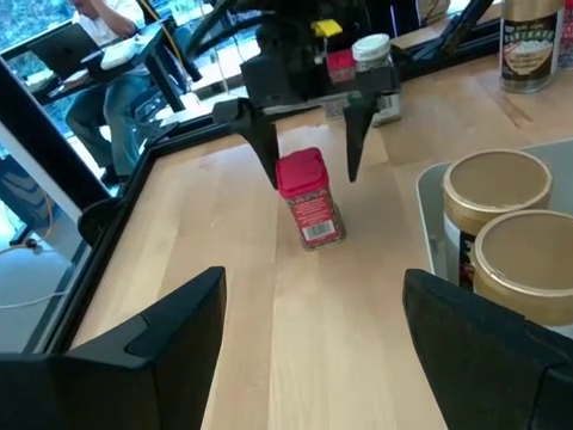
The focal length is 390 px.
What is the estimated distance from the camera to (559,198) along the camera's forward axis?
1.020 ft

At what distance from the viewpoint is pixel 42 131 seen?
117.7 cm

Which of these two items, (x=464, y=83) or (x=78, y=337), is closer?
(x=78, y=337)

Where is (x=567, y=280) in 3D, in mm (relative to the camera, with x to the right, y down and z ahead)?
(128, 30, 181)

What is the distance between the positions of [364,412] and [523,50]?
42.6 cm

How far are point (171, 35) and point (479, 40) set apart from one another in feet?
6.829

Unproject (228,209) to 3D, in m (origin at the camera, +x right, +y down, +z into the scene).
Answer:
(-0.076, -0.007, 0.500)

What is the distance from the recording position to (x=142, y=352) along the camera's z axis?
0.060 meters

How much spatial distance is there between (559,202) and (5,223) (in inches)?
134.32

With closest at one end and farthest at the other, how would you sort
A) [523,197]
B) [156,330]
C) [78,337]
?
[156,330]
[523,197]
[78,337]

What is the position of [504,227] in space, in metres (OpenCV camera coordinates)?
(0.116, 0.007, 0.211)

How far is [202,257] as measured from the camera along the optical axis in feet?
1.474

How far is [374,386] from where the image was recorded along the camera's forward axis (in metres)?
0.283

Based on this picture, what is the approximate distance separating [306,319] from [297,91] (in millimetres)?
196

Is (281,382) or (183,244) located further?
(183,244)

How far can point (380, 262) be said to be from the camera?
14.25 inches

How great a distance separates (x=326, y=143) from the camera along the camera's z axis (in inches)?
21.20

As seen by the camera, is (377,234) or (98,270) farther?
(98,270)

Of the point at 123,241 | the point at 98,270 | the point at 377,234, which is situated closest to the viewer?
the point at 377,234

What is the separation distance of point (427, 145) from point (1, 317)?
2.369 m

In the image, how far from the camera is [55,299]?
6.381 ft

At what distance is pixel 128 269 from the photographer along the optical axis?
479 millimetres

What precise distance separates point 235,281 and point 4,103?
109.1 centimetres
